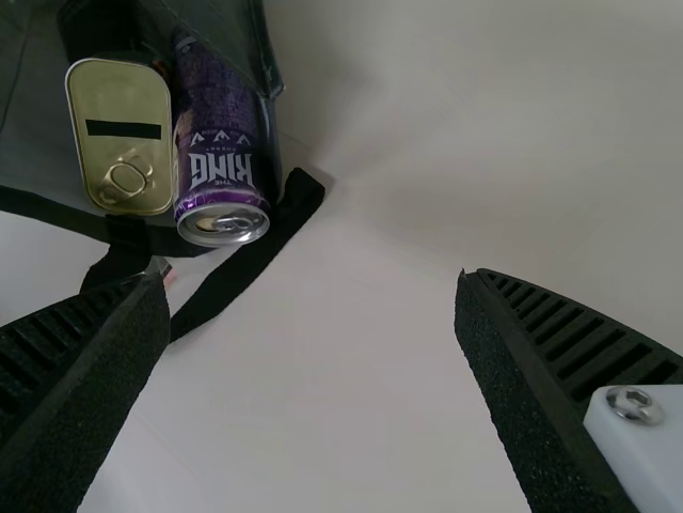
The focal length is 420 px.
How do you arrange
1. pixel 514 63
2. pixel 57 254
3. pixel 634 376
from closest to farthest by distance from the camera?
pixel 634 376
pixel 514 63
pixel 57 254

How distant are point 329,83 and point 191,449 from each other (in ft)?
0.840

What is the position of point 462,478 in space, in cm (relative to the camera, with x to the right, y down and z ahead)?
(5.7, 10.6, 19.8)

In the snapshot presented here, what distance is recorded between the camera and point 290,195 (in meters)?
0.265

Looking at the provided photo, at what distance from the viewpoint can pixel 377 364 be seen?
0.228 meters

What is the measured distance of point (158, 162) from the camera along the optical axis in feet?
0.908

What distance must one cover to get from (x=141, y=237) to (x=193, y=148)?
7.7cm

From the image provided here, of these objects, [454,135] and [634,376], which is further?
[454,135]

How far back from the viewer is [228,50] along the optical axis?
0.190 meters

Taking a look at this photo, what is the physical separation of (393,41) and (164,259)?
0.722ft

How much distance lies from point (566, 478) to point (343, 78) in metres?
0.278

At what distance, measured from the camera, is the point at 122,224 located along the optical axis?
0.276m

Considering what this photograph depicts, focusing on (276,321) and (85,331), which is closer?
(85,331)

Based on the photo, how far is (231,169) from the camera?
23.8 cm

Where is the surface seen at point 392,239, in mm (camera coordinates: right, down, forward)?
(29, -9, 244)

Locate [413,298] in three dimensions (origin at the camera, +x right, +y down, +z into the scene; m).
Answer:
(0.039, 0.023, 0.230)

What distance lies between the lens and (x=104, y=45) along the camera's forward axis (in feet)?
1.005

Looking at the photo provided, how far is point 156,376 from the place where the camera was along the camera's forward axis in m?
0.281

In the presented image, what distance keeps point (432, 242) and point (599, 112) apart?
0.360 feet

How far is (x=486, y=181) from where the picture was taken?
23.2 cm

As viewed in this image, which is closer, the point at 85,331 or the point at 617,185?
the point at 85,331

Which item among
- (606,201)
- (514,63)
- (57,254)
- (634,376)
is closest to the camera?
(634,376)

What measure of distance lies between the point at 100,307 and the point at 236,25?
165 mm
